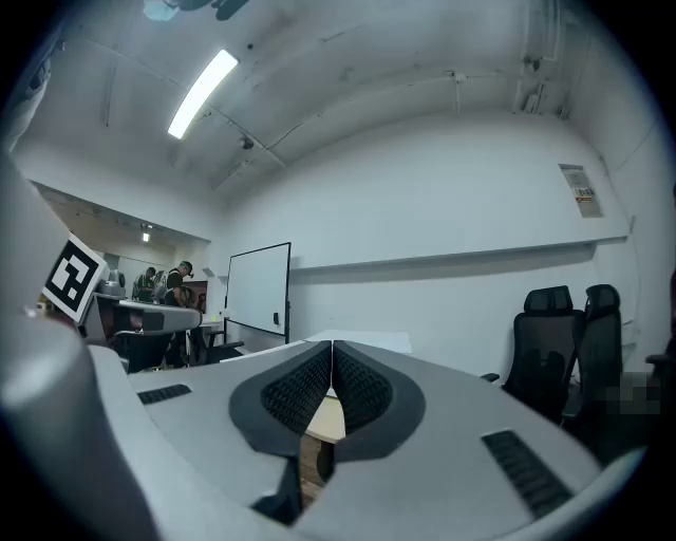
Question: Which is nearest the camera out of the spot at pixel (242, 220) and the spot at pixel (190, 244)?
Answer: The spot at pixel (242, 220)

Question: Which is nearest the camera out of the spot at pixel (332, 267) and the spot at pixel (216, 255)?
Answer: The spot at pixel (332, 267)

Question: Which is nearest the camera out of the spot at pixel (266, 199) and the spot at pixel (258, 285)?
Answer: The spot at pixel (258, 285)

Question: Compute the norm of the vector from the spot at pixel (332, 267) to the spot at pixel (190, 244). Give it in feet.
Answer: About 11.7 ft

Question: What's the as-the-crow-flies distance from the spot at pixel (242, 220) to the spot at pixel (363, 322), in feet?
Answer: About 8.0 ft

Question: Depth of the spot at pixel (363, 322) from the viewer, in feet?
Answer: About 4.4 ft

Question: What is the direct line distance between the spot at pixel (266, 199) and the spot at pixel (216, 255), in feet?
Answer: About 5.0 ft

